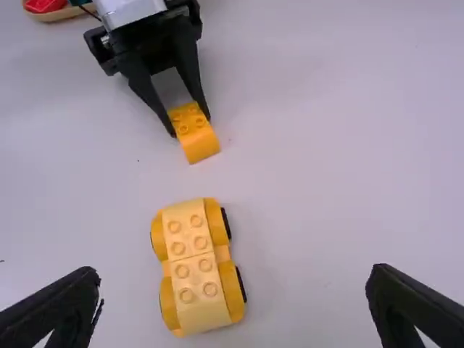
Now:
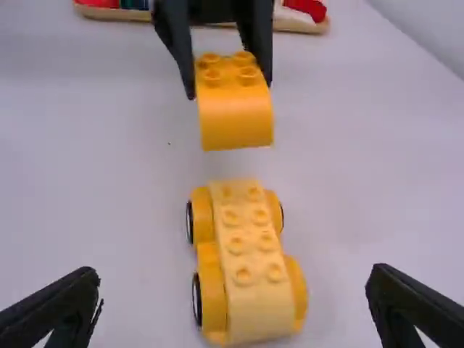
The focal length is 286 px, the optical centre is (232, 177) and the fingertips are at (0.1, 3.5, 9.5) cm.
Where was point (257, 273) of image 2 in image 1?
[197, 292]
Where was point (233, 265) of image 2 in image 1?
[178, 288]
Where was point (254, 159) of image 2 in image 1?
[208, 168]
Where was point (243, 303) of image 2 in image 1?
[187, 314]
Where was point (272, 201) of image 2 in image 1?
[214, 220]
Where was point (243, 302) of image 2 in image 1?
[186, 313]
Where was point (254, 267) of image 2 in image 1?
[194, 287]
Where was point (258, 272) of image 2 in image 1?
[197, 290]
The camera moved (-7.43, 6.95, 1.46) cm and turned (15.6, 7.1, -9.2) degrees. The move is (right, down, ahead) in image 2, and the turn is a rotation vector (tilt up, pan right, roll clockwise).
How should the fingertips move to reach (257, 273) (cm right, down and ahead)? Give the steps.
Same point in image 1: (197, 292)
Lens distortion: small
With the camera's turn undone = (197, 292) rotated by (-15.6, -7.1, 9.2) degrees = (122, 389)
Disparity in x = 122 - 257 = -135 px
Pixels from centre = 122 - 232 = -110 px
Depth = (focal length * move right - pixels from centre * move ahead) / disparity = (286 * (-7.43) - (-110) * 1.46) / (-135) = (-2124.98 - (-160.6)) / (-135) = -1964.38 / (-135) = 14.6 cm
Right of the camera = (x - centre x) * depth / focal length = (257 - 232) * 14.6 / 286 = 1.3 cm
Down from the camera = (y - centre y) * depth / focal length = (273 - 177) * 14.6 / 286 = 4.9 cm
From the fingertips = (right, down, depth) - fingertips = (1.3, 4.9, 14.6) - (0.1, 3.5, 9.5) = (1.2, 1.4, 5.1) cm
Is that point where the fingertips would close? no
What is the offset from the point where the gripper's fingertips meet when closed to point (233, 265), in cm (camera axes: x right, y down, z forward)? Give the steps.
Same point in image 1: (178, 288)
Lens distortion: small
With the camera's turn undone = (178, 288) rotated by (-15.6, -7.1, 9.2) degrees = (100, 382)
Disparity in x = 100 - 233 = -133 px
Pixels from centre = 100 - 232 = -132 px
Depth = (focal length * move right - pixels from centre * move ahead) / disparity = (286 * (-7.43) - (-132) * 1.46) / (-133) = (-2124.98 - (-192.72)) / (-133) = -1932.26 / (-133) = 14.5 cm
Right of the camera = (x - centre x) * depth / focal length = (233 - 232) * 14.5 / 286 = 0.1 cm
Down from the camera = (y - centre y) * depth / focal length = (265 - 177) * 14.5 / 286 = 4.5 cm
From the fingertips = (right, down, depth) - fingertips = (0.1, 4.5, 14.5) - (0.1, 3.5, 9.5) = (0.0, 1.0, 5.0) cm
Is that point where the fingertips would close? no
